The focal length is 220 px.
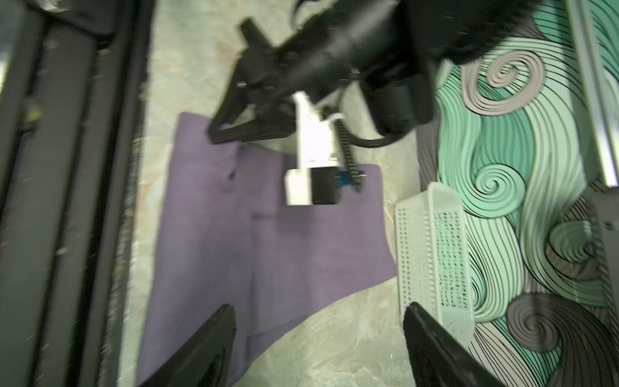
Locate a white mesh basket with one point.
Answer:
(432,250)

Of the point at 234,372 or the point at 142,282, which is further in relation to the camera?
the point at 234,372

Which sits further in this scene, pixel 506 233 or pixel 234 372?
pixel 506 233

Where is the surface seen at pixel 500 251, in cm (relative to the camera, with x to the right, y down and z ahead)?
(48.4, 14.3, 55.6)

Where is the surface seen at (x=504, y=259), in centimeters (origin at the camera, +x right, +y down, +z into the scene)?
(48.7, 16.0, 54.9)

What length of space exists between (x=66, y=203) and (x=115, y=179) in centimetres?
3.5

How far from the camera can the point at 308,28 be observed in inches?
6.71

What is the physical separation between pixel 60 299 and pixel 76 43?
199 mm

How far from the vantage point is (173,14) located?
248 mm

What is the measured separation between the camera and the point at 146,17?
0.752 ft

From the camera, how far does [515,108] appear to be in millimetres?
571

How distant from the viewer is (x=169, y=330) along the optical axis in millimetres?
212

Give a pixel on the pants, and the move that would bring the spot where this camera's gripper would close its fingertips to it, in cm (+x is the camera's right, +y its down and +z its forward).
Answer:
(268, 250), offset (-6.1, 2.5, 20.3)

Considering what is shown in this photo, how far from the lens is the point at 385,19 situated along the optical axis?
0.532 feet

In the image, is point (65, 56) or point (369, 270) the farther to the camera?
point (369, 270)

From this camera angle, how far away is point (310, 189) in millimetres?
188

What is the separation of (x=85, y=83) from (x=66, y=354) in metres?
0.207

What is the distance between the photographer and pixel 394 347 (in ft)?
1.674

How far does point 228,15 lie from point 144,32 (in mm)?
116
